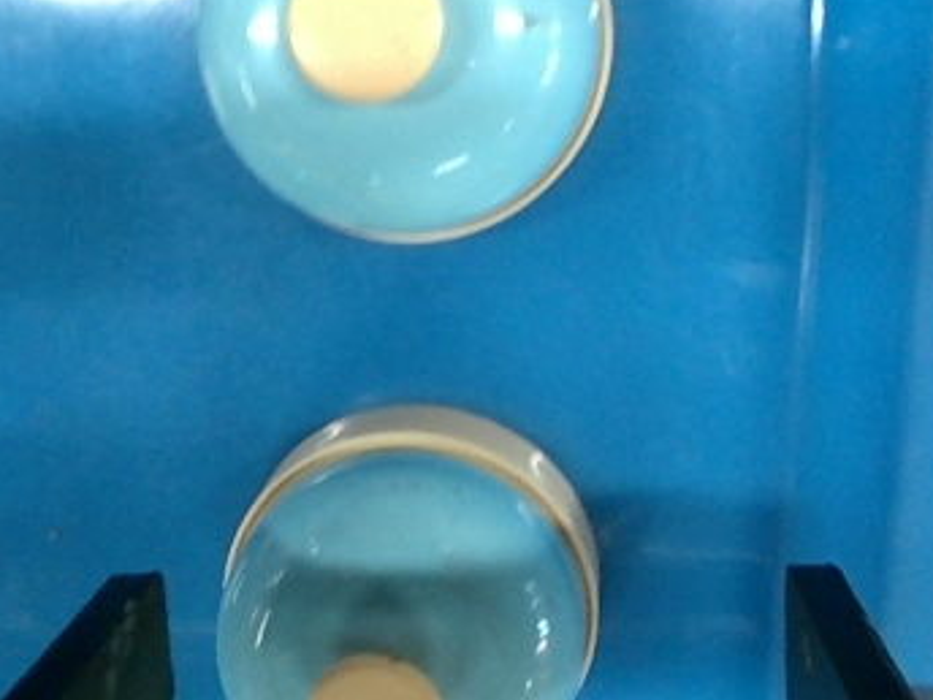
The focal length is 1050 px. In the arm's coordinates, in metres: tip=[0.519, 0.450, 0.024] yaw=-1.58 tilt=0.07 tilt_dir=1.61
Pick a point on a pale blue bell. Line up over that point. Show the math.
Pale blue bell: at (408, 609)
Where the gripper would land: (477, 587)
Gap right in the picture ≈ -0.008 m
Gap up in the picture ≈ 0.004 m
Picture right, in the arm's axes = (cos(yaw), sin(yaw)) = (cos(-1.58), sin(-1.58)) = (-0.009, -1.000)
Picture up, in the arm's axes = (-sin(yaw), cos(yaw)) = (1.000, -0.009)
Move = gap right · picture right + gap up · picture up = -0.008 · (-0.009, -1.000) + 0.004 · (1.000, -0.009) = (0.004, 0.008) m
Target = tip + move = (0.519, 0.450) + (0.004, 0.008) = (0.523, 0.458) m
Distance to move = √(0.004² + 0.008²) = 0.009 m
Lined up already (within 0.02 m)? 0.009 < 0.02, so yes
